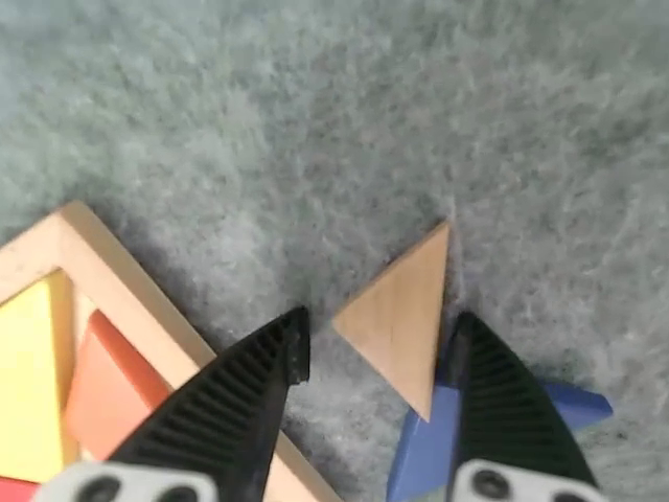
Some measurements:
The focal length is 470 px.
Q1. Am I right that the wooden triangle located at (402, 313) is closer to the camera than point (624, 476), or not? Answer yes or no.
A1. yes

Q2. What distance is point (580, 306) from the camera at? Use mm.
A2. 116mm

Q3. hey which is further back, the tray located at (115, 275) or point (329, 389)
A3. point (329, 389)

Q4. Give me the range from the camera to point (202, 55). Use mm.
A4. 96mm

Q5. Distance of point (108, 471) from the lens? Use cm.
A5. 7.3cm

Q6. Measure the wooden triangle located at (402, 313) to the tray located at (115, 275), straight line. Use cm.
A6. 6.5cm

